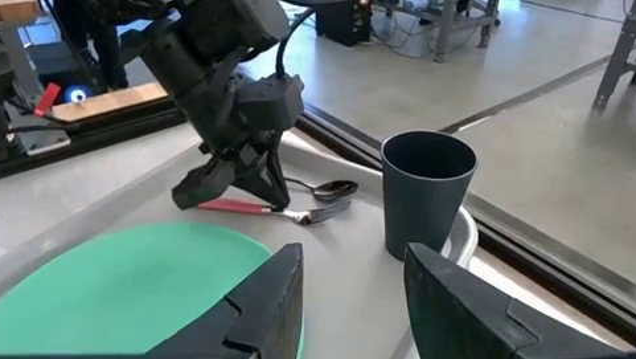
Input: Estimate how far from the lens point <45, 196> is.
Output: ~0.491 metres.
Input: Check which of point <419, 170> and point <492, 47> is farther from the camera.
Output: Point <492, 47>.
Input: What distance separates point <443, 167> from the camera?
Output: ~0.390 metres.
